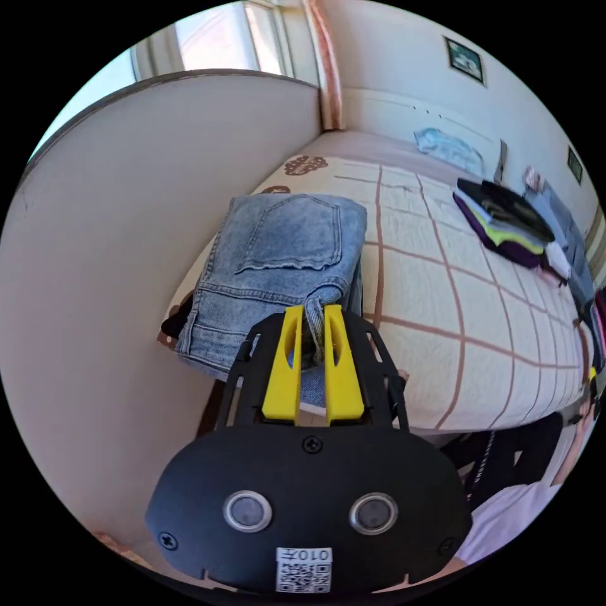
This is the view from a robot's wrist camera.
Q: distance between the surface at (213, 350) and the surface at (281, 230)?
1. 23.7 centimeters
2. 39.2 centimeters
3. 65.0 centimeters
1. 23.7 centimeters
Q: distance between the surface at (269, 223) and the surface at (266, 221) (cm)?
1.0 centimeters.
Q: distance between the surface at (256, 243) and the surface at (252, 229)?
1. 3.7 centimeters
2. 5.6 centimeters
1. 3.7 centimeters
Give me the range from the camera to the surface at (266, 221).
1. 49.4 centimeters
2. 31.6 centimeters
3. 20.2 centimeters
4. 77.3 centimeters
2. 31.6 centimeters
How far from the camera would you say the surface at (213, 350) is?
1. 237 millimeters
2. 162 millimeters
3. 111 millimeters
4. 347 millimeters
1. 237 millimeters
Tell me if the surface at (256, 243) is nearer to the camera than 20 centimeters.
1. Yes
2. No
2. No
